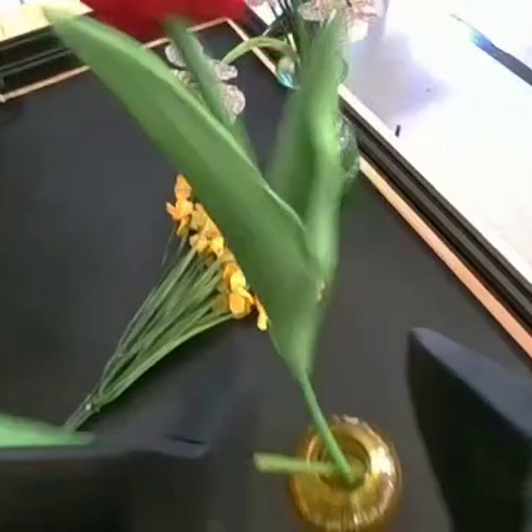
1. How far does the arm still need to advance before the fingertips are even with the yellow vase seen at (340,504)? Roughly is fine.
About 0.08 meters along the axis.
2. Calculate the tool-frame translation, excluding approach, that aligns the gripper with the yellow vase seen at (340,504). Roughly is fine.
It's 0.01 meters to the right and 0.13 meters down.
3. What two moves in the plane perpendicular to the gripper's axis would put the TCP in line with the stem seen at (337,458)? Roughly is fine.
In the end effector's frame, pointing the fingers straight at the stem seen at (337,458) calls for a shift of 0.01 meters to the right and 0.12 meters down.
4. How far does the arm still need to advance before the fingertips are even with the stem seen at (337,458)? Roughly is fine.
About 0.09 meters along the axis.
